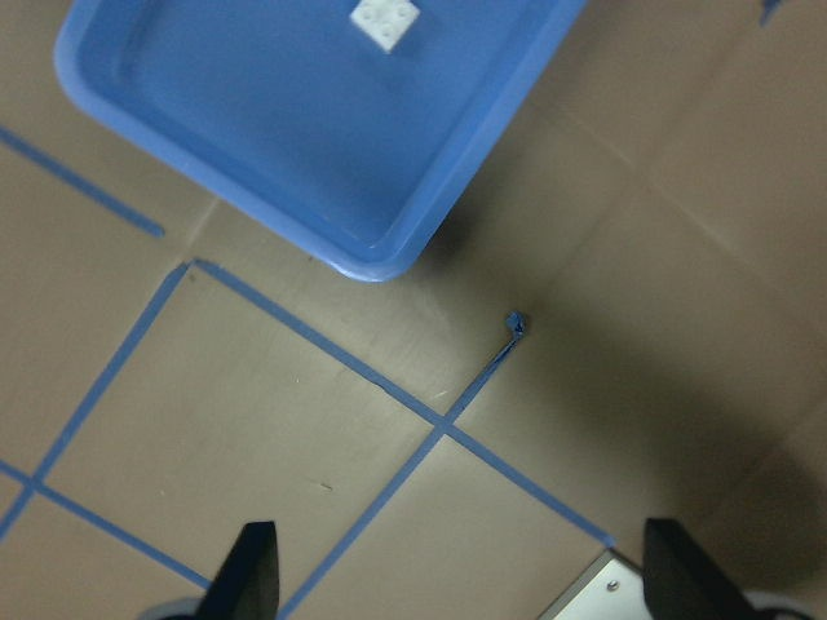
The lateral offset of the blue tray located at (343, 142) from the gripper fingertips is 6.5cm to the left.
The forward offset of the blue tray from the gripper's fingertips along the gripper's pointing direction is 26.5cm.
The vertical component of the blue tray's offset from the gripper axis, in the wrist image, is 14.4cm up.
